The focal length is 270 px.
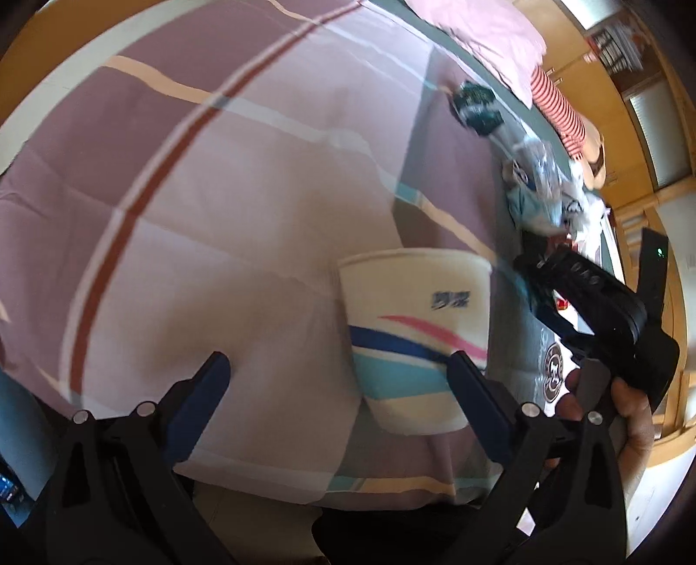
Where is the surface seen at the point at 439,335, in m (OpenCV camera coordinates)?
(0.046, 0.025, 0.115)

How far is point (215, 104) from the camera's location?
0.444 ft

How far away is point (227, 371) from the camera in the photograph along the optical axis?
0.105 m

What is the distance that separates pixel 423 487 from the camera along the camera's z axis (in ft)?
0.460

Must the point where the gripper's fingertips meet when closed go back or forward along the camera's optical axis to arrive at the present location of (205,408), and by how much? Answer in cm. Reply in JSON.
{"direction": "back", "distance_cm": 4.8}

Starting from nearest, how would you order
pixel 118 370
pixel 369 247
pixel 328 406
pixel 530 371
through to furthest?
pixel 118 370 < pixel 328 406 < pixel 369 247 < pixel 530 371

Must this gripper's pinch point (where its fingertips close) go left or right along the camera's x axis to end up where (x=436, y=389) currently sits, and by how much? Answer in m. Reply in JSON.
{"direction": "right", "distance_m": 0.047}

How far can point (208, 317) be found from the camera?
113mm

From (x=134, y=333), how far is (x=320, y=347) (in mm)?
94

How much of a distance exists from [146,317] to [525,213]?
33.3cm

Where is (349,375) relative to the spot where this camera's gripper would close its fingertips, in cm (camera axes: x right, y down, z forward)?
(0.6, 1.6, 0.6)

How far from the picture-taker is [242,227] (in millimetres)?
129

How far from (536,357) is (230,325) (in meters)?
0.296

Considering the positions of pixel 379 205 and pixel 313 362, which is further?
pixel 379 205

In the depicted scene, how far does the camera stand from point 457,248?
19.5 centimetres

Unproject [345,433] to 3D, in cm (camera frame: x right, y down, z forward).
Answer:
(0.4, 8.4, 12.8)

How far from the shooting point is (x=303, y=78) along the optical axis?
171 millimetres

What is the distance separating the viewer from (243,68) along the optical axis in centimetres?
15.0

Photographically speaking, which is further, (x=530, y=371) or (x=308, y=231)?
(x=530, y=371)

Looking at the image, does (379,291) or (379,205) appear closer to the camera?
(379,291)

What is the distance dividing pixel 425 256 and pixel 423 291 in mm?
16

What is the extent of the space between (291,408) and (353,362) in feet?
0.137

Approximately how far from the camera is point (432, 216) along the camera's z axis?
0.624 feet

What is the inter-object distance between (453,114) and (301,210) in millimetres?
248

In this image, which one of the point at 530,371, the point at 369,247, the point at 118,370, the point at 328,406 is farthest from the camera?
the point at 530,371

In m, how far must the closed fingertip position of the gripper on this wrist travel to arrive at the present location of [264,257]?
0.059

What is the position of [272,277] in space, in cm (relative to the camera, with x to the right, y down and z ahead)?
(-3.3, -0.1, 13.1)
